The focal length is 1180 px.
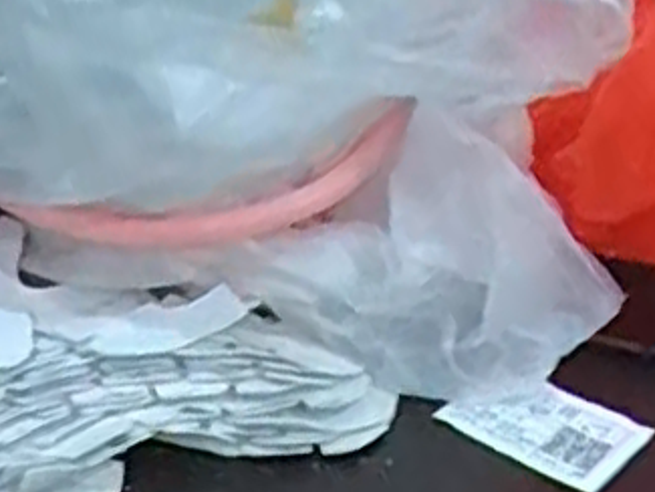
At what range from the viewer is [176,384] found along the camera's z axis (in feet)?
1.674

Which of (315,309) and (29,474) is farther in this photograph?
(315,309)

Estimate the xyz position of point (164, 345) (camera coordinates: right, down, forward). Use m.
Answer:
(-0.073, 0.044, 0.522)

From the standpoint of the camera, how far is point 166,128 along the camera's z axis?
464 mm

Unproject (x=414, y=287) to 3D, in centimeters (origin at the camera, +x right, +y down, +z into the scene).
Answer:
(4.0, 1.9, 54.9)

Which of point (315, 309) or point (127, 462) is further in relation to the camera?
point (315, 309)

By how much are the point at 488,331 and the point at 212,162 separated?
158mm

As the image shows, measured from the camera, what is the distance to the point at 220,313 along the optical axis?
53.4 centimetres

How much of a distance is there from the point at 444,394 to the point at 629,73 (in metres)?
0.168

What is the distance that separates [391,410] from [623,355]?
0.119m

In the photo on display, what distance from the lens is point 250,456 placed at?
20.10 inches

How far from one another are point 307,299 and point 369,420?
0.062 meters

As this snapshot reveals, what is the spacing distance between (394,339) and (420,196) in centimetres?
6.9

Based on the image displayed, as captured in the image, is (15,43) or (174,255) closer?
(15,43)

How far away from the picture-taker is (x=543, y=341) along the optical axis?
56.2cm

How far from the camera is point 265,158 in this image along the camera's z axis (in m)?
0.498

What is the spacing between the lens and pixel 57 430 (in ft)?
1.613

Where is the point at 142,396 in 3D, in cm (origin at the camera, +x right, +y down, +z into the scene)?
(-8.0, 6.5, 50.7)

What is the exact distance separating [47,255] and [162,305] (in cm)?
5.9

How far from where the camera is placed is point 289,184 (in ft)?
1.808

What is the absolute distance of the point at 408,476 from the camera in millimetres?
512
